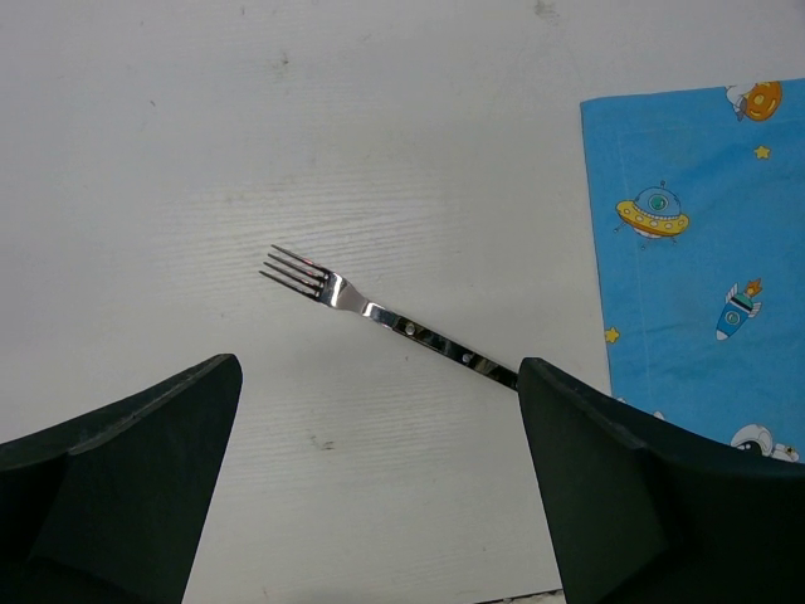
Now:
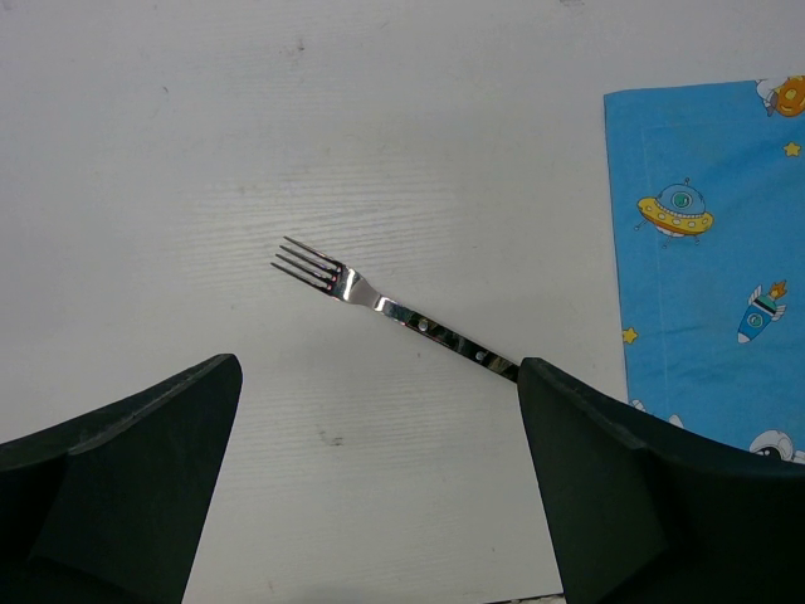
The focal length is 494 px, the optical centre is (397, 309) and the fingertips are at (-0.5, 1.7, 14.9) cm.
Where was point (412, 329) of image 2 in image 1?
[399, 333]
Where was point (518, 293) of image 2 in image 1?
[502, 296]
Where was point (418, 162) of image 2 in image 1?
[402, 171]
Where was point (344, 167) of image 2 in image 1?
[329, 177]
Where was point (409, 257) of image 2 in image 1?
[395, 263]
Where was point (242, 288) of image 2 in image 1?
[231, 296]
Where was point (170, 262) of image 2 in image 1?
[159, 272]
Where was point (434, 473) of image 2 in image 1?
[424, 475]
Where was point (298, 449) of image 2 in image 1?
[290, 454]
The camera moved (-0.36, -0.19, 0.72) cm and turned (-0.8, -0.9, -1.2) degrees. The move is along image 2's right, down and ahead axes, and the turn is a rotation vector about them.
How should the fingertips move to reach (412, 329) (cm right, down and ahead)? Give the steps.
In image 1: (399, 333)
Lens distortion: small
Corrected for the turn = (399, 333) rotated by (0.8, 0.9, 1.2) degrees = (406, 326)
Parallax in x = 406 - 412 = -6 px, too small to triangulate
Estimated depth ≈ 34.8 cm
Right of the camera = (x - centre x) · depth / focal length = (412 - 397) · 34.8 / 494 = 1.1 cm
Down from the camera = (y - centre y) · depth / focal length = (329 - 309) · 34.8 / 494 = 1.4 cm
Offset = (right, down, depth) - fingertips = (1.1, 1.4, 34.8) - (-0.5, 1.7, 14.9) = (1.6, -0.3, 19.9) cm
Between the fingers? no
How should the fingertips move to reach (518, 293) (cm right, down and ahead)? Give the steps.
In image 1: (502, 296)
Lens distortion: small
Corrected for the turn = (502, 296) rotated by (0.8, 0.9, 1.2) degrees = (511, 291)
Parallax in x = 511 - 518 = -7 px, too small to triangulate
Estimated depth ≈ 35.3 cm
Right of the camera = (x - centre x) · depth / focal length = (518 - 397) · 35.3 / 494 = 8.6 cm
Down from the camera = (y - centre y) · depth / focal length = (293 - 309) · 35.3 / 494 = -1.1 cm
Offset = (right, down, depth) - fingertips = (8.6, -1.1, 35.3) - (-0.5, 1.7, 14.9) = (9.1, -2.8, 20.4) cm
Between the fingers? no
